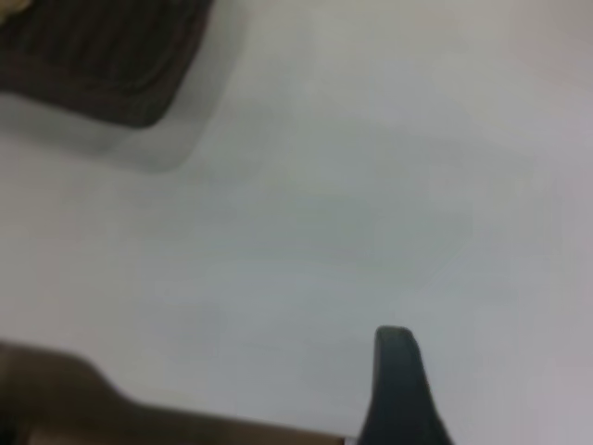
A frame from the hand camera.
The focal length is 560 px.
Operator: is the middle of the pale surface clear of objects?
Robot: yes, the middle of the surface is empty.
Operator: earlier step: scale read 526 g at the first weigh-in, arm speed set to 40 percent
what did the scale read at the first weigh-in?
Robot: 526 g
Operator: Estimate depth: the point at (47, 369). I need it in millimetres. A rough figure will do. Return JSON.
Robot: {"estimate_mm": 405}
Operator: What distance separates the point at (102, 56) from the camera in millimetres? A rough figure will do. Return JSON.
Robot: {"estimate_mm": 505}
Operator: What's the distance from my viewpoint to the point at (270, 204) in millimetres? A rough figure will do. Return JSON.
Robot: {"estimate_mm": 464}
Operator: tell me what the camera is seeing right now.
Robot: it's a blurry view of a mostly bare, pale grey-white surface. a dark ridged tray-like object pokes in at the top left with a bit of something tan on it. along the bottom there's a brownish shape on the left and a dark finger-like tip right of centre.
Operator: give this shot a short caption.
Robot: blurry pale tabletop with dark items at its edges
